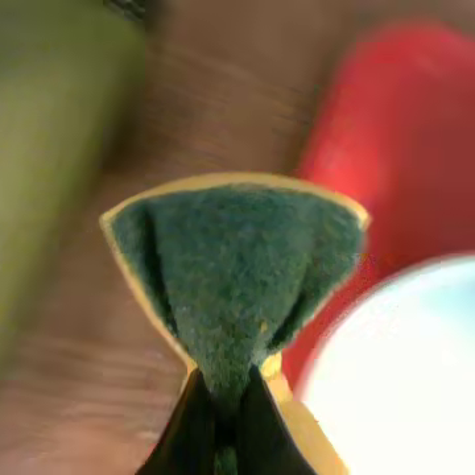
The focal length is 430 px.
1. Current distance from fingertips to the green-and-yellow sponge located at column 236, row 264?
0.029 m
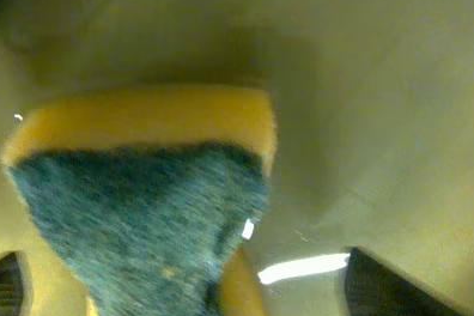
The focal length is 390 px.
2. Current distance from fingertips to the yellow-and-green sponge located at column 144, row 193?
0.029 m
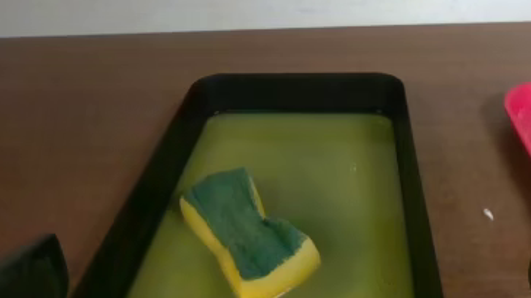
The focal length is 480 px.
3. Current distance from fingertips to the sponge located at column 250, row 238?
0.204 m
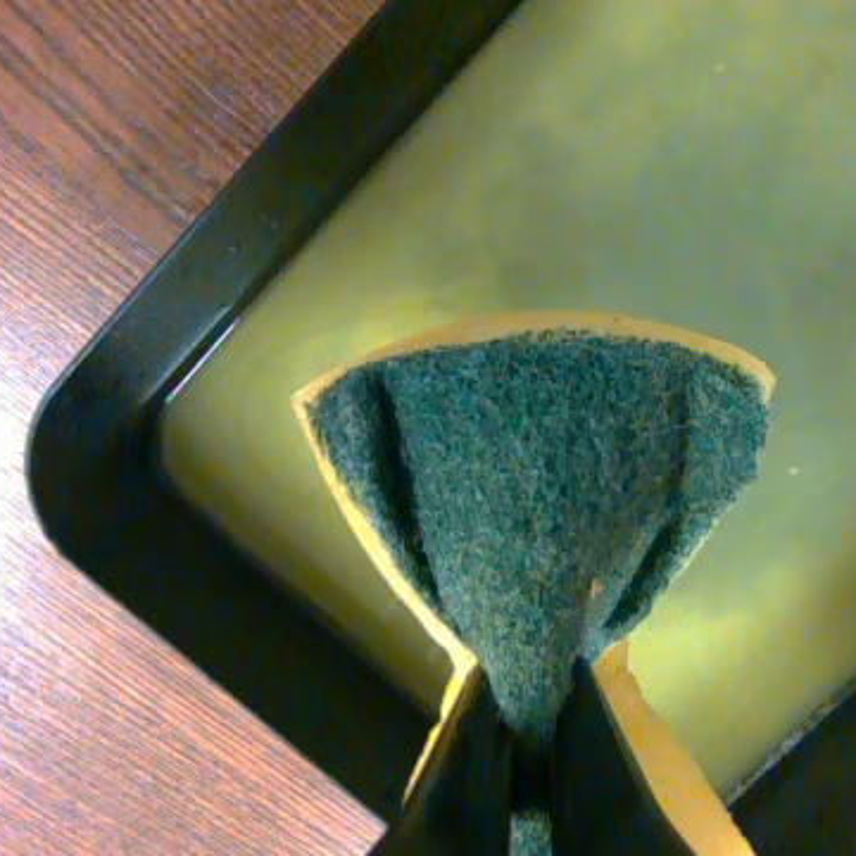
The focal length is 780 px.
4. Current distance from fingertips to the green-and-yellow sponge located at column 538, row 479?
0.030 m
